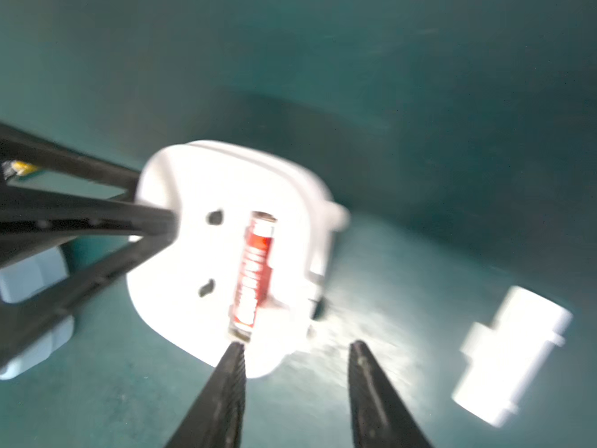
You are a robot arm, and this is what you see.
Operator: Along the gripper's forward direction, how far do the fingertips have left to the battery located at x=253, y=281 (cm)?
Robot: about 3.3 cm
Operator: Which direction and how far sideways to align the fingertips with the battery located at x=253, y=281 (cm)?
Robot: 1.5 cm left
